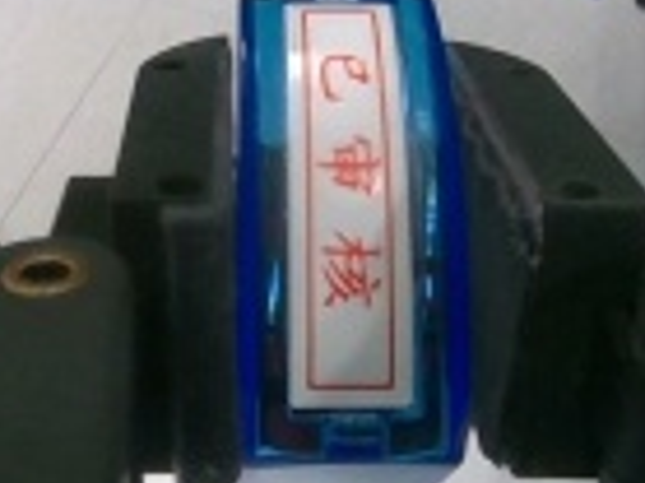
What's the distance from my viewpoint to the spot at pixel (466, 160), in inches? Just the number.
4.1
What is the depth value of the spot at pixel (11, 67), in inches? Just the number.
12.1
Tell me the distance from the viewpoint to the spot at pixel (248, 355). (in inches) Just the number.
3.9
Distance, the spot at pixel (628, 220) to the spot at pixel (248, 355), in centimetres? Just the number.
3.7
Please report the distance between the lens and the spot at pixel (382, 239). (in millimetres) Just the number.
101
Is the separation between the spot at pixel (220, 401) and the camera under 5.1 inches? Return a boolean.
true
